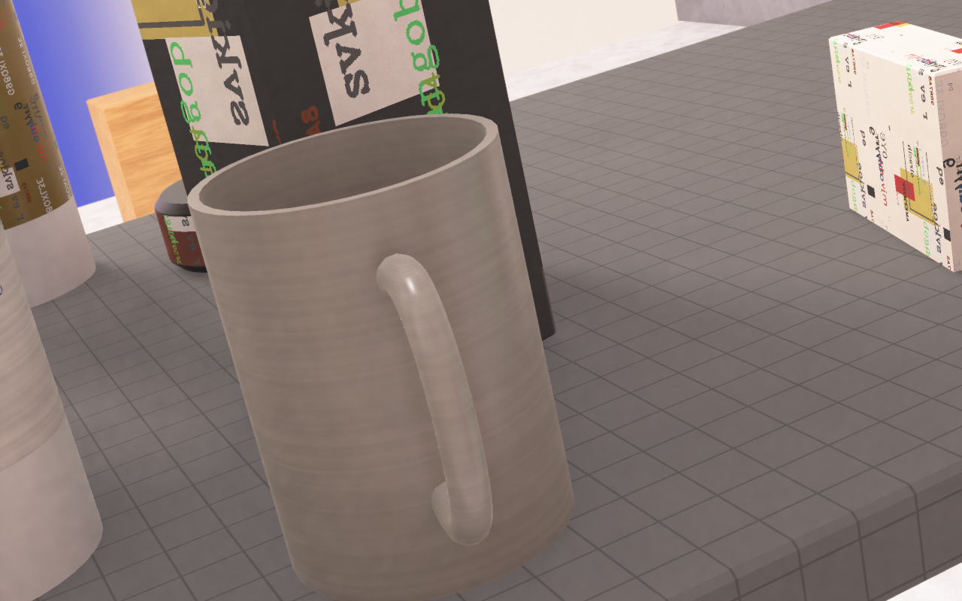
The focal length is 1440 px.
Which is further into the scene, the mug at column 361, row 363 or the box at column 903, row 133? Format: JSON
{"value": "box"}
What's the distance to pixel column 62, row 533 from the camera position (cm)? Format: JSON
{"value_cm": 41.9}
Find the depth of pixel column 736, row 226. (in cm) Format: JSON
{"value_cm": 59.0}
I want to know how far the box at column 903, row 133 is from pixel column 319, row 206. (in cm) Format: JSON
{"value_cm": 25.9}
